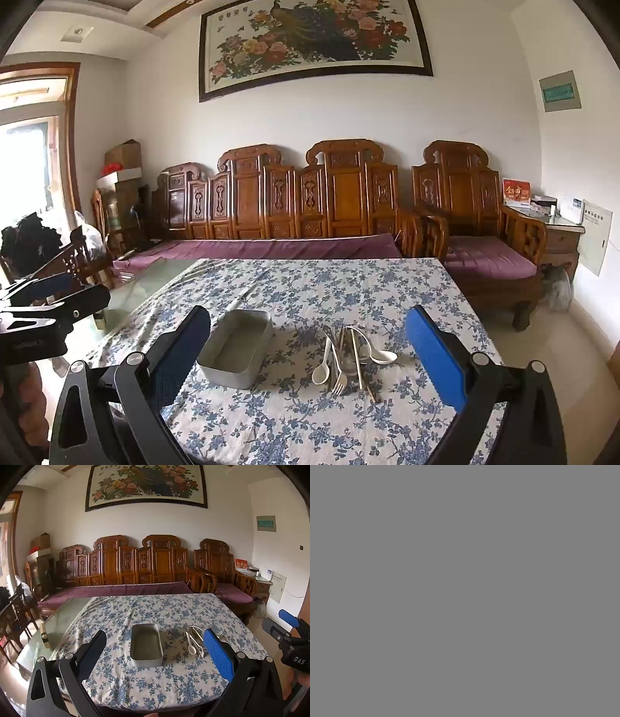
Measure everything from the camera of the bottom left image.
range the carved wooden sofa at column 135, row 566 to the point at column 254, row 567: 6.6 feet
closest between the empty grey metal tin at column 146, row 644 and the carved wooden sofa at column 135, row 566: The empty grey metal tin
farther of the point at column 125, row 522 and the blue-flowered tablecloth at column 155, row 682: The point at column 125, row 522
